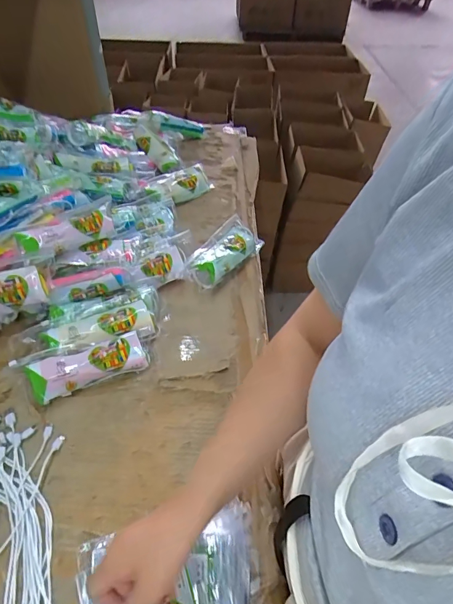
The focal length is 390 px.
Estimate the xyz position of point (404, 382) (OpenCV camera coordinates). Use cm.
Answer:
(8.8, 4.0, 19.6)

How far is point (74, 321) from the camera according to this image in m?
0.638

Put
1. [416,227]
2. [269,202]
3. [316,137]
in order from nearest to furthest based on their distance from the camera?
[416,227] → [269,202] → [316,137]

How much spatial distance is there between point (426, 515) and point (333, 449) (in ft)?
0.211

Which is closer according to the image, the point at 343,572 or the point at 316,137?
the point at 343,572

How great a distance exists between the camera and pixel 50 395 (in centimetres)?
56.6

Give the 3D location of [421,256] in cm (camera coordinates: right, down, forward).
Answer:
(10.3, -2.4, 20.8)

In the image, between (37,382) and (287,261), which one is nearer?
(37,382)

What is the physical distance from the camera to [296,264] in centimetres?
168.9

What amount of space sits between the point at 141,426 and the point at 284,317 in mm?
1010

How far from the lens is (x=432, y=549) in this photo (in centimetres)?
17.2

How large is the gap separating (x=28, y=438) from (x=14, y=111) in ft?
2.367

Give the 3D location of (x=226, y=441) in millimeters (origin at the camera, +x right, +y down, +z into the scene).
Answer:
(0, 139, 391)

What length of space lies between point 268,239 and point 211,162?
0.499 meters

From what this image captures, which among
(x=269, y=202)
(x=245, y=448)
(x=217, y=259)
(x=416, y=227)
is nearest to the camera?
(x=416, y=227)

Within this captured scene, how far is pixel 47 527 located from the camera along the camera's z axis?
472 millimetres

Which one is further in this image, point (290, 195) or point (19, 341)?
point (290, 195)

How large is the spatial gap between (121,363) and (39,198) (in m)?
0.334

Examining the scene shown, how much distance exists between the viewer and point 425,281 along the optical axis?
20.2cm

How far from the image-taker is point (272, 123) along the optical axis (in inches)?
64.33

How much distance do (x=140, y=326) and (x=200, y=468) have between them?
12.21 inches

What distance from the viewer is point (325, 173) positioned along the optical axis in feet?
4.773

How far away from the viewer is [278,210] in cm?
143.2
